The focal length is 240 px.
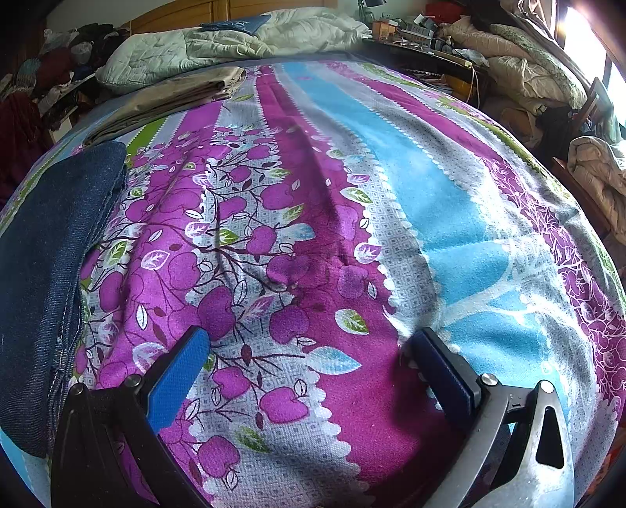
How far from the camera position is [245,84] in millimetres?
382

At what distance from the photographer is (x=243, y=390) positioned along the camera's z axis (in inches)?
3.30

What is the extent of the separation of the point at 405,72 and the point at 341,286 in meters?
1.312

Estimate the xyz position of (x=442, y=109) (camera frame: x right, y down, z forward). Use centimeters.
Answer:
(20.7, -23.5, 28.3)

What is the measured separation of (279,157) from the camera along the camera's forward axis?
0.573 feet

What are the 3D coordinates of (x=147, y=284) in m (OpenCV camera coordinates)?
(-0.082, 0.013, 0.102)

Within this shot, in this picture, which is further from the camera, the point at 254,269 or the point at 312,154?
the point at 312,154

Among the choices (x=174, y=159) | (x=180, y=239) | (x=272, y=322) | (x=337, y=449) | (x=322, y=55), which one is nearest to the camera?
(x=337, y=449)

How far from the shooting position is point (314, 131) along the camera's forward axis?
0.205 meters

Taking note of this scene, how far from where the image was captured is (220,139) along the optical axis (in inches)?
8.10

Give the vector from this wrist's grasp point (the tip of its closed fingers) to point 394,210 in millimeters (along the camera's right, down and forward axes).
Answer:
(49, -66, 8)

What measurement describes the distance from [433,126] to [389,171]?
0.459ft

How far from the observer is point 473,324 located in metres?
0.095

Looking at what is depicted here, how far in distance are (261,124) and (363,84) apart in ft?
0.874

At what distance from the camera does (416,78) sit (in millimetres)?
854

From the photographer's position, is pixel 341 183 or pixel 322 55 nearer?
pixel 341 183

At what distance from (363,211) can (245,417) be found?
120 millimetres

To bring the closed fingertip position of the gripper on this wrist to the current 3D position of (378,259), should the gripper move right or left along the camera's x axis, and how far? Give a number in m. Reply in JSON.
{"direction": "right", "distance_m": 0.032}

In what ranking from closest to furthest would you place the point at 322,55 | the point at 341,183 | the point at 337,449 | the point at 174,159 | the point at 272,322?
1. the point at 337,449
2. the point at 272,322
3. the point at 341,183
4. the point at 174,159
5. the point at 322,55

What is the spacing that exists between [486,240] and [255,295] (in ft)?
0.457

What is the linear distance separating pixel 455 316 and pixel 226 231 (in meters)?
0.127

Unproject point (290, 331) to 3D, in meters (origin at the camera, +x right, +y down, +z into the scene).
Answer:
(-0.008, 0.030, 0.097)

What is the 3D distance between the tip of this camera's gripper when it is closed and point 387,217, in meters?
0.075

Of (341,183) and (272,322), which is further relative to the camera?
(341,183)

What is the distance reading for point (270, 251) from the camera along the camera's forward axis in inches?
4.74

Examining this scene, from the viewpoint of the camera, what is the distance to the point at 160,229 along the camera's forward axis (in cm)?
12.2

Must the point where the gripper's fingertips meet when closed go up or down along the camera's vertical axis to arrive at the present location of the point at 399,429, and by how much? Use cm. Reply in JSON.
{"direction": "down", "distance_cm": 3.0}
